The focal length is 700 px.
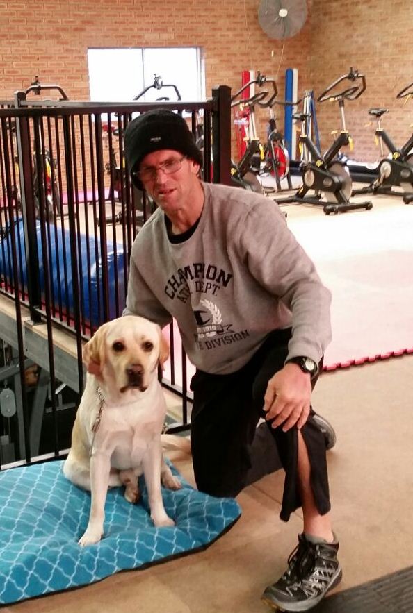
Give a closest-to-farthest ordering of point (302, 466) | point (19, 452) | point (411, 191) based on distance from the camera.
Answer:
point (302, 466) < point (19, 452) < point (411, 191)

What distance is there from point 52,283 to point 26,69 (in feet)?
24.5

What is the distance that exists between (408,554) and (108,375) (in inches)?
41.4

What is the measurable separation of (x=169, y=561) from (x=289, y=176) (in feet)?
29.7

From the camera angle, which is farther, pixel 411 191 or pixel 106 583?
pixel 411 191

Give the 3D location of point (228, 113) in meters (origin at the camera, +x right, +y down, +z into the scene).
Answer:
(0.09, -0.77, 2.81)

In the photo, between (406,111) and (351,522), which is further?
(406,111)

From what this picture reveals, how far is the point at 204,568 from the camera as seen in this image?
2.09 m

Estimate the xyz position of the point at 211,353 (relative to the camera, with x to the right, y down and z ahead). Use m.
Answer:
(0.02, 0.14, 2.16)

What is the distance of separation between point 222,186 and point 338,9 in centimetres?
1215

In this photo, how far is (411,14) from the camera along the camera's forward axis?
11562 millimetres

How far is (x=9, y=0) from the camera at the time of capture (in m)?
10.4

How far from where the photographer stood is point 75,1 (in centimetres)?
1095

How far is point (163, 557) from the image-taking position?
83.0 inches

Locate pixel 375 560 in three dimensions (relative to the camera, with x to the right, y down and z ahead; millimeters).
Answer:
(503, 756, 2092)

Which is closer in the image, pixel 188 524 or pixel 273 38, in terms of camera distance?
pixel 188 524

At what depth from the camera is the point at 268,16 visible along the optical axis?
12562 mm

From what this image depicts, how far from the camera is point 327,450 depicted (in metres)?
2.75

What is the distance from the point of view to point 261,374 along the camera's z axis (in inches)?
77.8

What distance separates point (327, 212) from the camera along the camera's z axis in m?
8.80

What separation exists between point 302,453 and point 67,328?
2.56m

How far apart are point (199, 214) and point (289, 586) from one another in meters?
1.07

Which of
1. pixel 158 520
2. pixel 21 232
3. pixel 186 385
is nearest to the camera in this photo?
pixel 158 520
